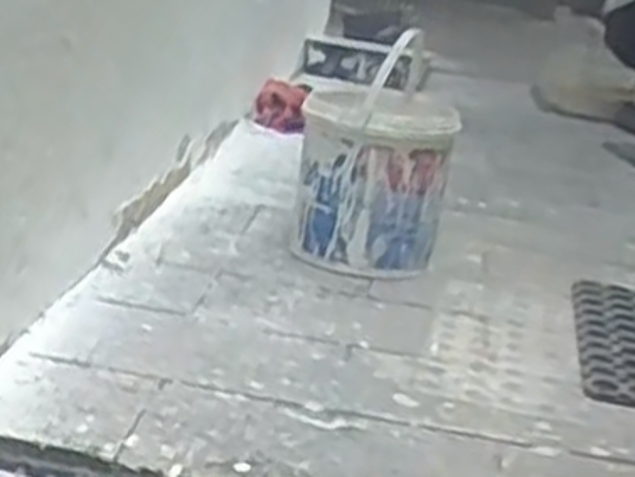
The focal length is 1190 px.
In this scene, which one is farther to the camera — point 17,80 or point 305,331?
point 305,331

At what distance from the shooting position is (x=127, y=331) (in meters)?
1.18

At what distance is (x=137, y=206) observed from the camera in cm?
151.2

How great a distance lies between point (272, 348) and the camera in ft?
3.91

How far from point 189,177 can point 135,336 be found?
63.9 centimetres

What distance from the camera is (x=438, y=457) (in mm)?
1004

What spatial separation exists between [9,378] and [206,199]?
698 mm

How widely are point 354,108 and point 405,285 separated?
21.8 cm

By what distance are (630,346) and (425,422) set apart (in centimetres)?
34.4

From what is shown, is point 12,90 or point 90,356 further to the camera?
point 90,356

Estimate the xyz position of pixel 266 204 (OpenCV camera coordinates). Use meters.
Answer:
(-0.073, -0.048, 1.733)

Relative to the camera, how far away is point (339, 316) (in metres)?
1.29

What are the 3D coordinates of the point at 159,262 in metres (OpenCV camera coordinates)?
(-0.187, 0.028, 1.405)

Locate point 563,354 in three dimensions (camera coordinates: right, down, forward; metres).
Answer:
(0.256, 0.121, 1.247)

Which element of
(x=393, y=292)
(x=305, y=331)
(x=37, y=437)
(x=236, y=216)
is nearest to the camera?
(x=37, y=437)

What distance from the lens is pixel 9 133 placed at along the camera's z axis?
0.99 meters

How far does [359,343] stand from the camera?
122.4cm

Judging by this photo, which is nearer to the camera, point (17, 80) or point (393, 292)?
point (17, 80)

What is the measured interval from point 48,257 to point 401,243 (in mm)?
456

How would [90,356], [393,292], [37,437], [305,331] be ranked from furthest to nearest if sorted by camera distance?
[393,292] → [305,331] → [90,356] → [37,437]

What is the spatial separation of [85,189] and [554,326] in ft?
1.77

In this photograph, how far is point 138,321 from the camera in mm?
1212

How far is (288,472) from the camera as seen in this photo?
0.94 meters
